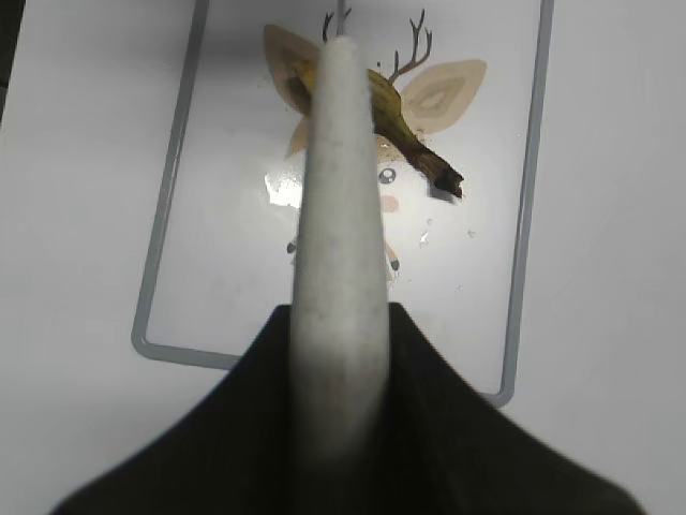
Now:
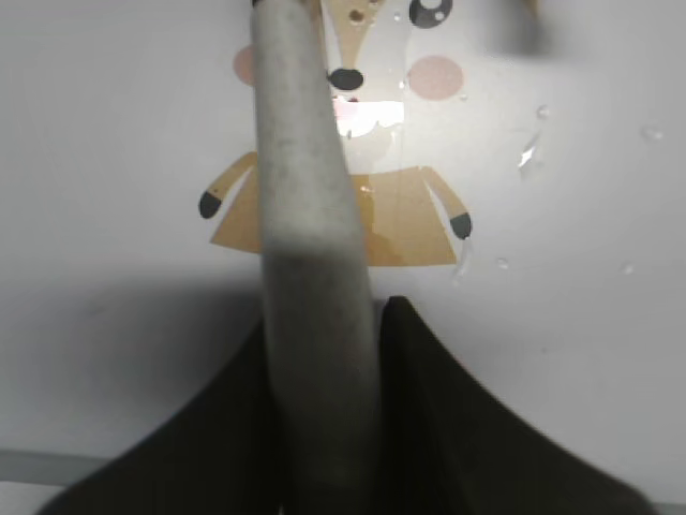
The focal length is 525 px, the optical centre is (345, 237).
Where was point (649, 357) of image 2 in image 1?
[469, 327]
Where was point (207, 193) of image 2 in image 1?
[289, 242]
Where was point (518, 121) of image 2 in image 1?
[419, 224]
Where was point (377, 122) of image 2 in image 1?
hidden
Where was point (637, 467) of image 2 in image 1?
[463, 376]
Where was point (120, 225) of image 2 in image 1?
[249, 252]
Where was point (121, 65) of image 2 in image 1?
[259, 186]
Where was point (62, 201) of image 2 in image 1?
[225, 240]
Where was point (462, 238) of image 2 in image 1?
[395, 270]
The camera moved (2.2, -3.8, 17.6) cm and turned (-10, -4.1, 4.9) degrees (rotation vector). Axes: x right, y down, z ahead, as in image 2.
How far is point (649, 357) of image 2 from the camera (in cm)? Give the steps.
Match in image 1: (469, 327)
Lens distortion: small
Without the rotation = (469, 327) rotated by (10, 4.1, -4.9) degrees = (511, 223)
Disparity in x = 511 − 649 = -138 px
Pixels from centre = 511 − 345 = 166 px
Depth = (focal length × move right − pixels from centre × move ahead) / disparity = (525 × 2.2 − 166 × 17.6) / (-138) = (1155 − 2921.6) / (-138) = -1766.6 / (-138) = 12.8 cm
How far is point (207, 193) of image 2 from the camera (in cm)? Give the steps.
Match in image 1: (289, 242)
Lens distortion: small
Without the rotation = (289, 242) rotated by (10, 4.1, -4.9) degrees = (323, 153)
Disparity in x = 323 − 207 = 116 px
Pixels from centre = 323 − 345 = -22 px
Depth = (focal length × move right − pixels from centre × move ahead) / disparity = (525 × 2.2 − (-22) × 17.6) / 116 = (1155 − (-387.2)) / 116 = 1542.2 / 116 = 13.3 cm
